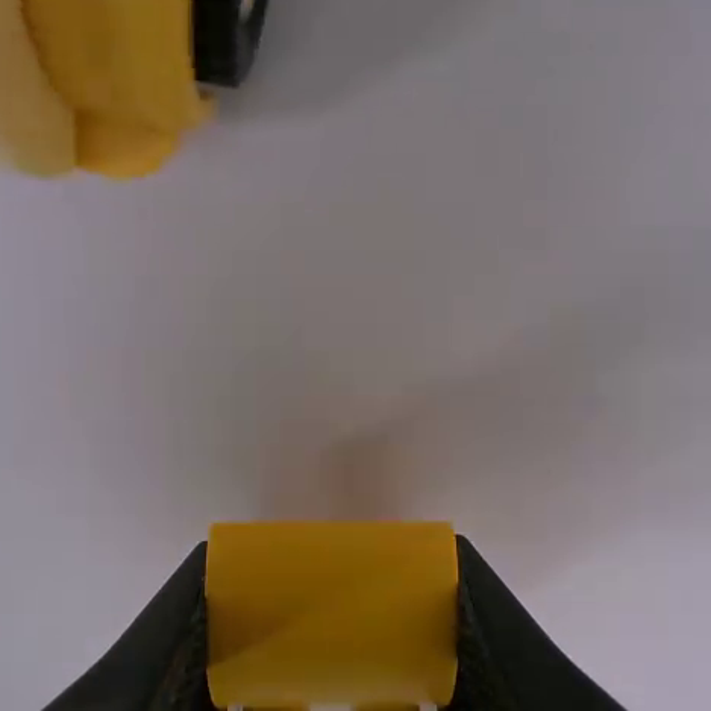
| camera-to-yellow block at (332, 605) distance (inches) | 2.8 |
